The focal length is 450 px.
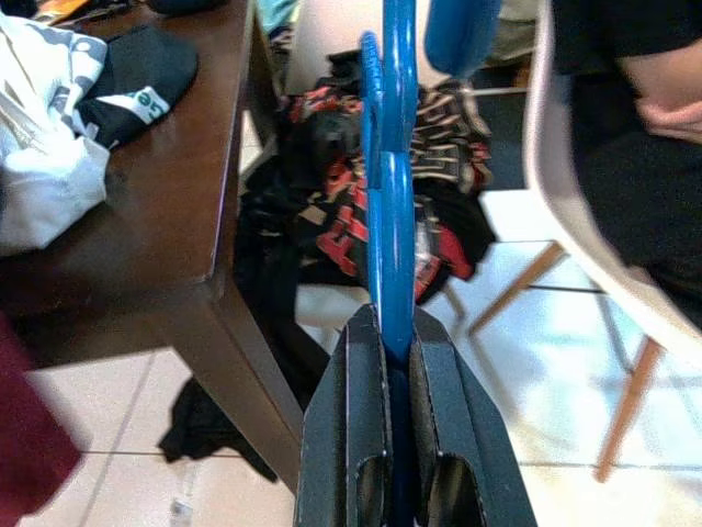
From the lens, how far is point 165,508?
888 mm

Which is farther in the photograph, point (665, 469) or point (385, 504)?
point (665, 469)

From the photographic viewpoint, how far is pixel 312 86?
0.867 m

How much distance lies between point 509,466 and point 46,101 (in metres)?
0.350

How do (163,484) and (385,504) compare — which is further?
(163,484)

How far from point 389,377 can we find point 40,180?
0.235m

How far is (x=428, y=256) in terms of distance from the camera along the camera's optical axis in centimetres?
57.9

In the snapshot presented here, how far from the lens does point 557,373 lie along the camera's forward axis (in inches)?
36.93

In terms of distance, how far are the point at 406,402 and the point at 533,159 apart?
1.863 ft

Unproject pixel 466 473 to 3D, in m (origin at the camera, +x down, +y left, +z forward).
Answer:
(0.031, -0.017, 0.064)

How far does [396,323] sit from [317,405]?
0.072 ft

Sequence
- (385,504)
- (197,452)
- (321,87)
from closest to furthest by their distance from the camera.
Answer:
(385,504) → (321,87) → (197,452)

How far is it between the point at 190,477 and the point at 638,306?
89.2 centimetres

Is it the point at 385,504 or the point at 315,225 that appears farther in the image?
the point at 315,225

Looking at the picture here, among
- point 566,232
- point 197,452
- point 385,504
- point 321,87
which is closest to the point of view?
point 385,504

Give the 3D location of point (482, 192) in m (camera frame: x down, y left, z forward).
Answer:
(-0.097, -0.194, 0.653)

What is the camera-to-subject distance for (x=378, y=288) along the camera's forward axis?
0.089 m

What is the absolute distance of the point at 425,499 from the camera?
70mm

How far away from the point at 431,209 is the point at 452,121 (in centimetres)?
14.8

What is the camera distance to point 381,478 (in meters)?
0.064

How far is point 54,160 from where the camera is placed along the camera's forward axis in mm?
237

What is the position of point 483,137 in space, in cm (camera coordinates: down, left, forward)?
(-18.1, -19.9, 66.4)

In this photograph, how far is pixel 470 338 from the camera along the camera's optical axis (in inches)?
40.34
